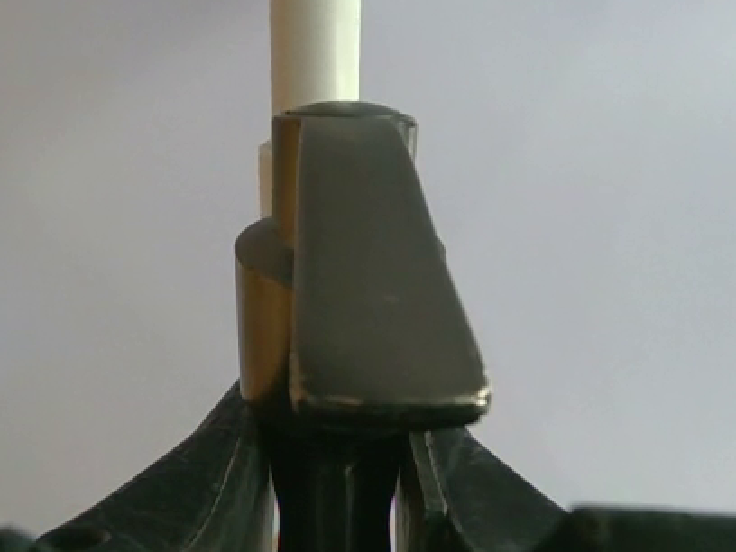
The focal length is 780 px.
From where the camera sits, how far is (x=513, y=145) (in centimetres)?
69.6

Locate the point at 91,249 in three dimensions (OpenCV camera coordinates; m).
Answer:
(-0.229, -0.022, 0.629)

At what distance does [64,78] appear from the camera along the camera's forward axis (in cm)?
62.2

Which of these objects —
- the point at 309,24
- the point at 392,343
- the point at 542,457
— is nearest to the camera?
the point at 392,343

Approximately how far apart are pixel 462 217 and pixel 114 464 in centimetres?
36.6

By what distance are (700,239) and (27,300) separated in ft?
1.964

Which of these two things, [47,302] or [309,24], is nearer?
[309,24]

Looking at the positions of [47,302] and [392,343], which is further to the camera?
[47,302]

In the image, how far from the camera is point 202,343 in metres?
0.647

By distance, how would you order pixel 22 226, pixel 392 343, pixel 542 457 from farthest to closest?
pixel 542 457 → pixel 22 226 → pixel 392 343

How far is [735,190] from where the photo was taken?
73.5cm

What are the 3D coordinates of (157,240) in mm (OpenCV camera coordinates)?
(-176, -29, 639)

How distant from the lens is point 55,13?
62.0 centimetres

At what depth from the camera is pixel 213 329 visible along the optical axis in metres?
0.649

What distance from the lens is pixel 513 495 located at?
0.087m

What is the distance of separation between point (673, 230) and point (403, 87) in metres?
0.283

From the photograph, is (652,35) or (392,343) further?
(652,35)

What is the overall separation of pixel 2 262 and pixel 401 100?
0.360 meters

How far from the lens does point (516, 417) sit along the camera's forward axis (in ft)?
2.300

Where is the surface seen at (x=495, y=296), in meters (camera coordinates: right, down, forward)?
(0.112, 0.019, 0.695)

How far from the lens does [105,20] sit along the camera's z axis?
0.628 m

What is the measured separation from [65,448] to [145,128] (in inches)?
10.75

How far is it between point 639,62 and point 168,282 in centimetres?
46.4
